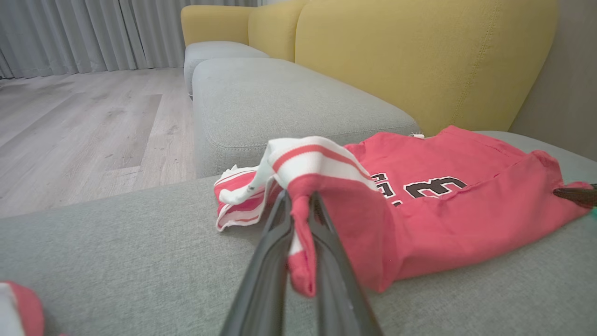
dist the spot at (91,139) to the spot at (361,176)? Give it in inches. 59.3 inches.
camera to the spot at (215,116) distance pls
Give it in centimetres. 51.6 centimetres.
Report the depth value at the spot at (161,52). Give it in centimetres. 273.1 centimetres.
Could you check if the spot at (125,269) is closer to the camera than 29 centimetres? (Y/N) Y.
